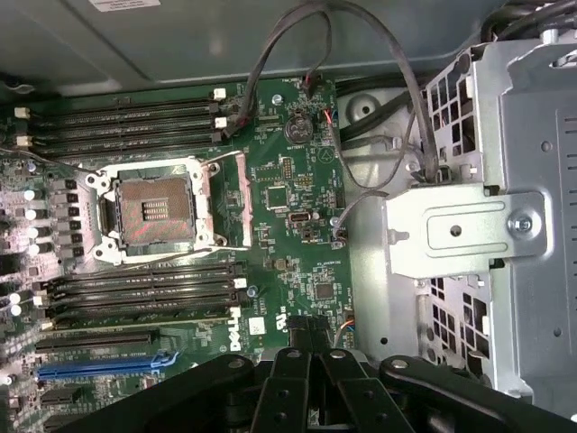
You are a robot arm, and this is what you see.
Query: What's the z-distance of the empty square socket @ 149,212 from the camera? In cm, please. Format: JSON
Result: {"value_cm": 26.9}
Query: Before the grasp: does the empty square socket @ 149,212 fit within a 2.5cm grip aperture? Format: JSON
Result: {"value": false}
